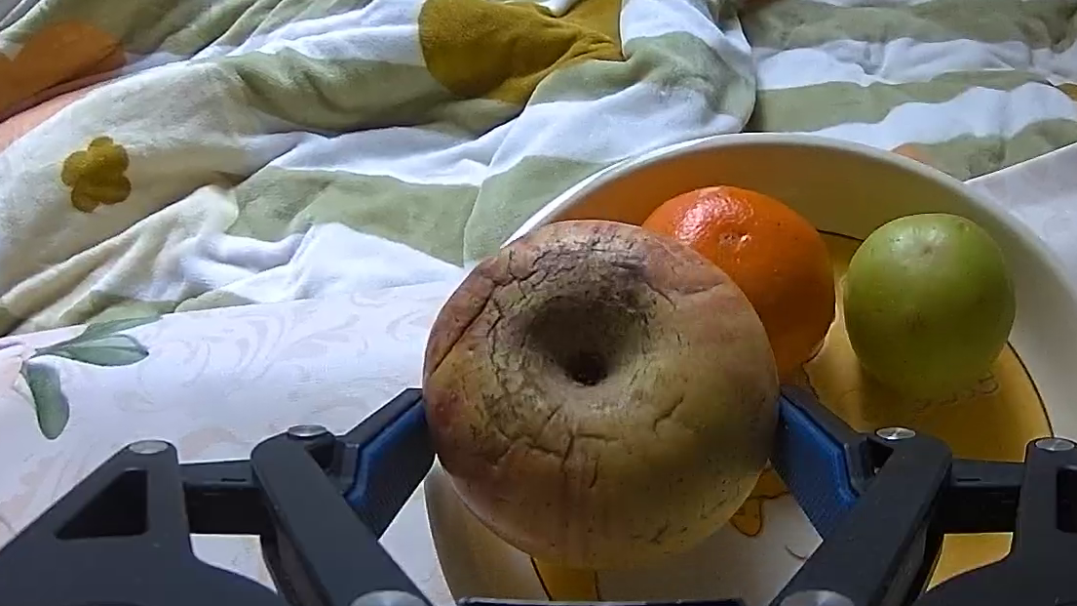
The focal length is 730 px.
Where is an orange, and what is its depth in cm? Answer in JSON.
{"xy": [755, 237], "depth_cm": 18.3}
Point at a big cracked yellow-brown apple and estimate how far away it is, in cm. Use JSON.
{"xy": [598, 379], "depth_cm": 12.3}
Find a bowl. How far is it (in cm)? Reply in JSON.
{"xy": [1058, 379], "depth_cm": 18.9}
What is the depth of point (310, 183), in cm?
51.3
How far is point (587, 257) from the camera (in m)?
0.13
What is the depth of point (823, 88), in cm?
59.5
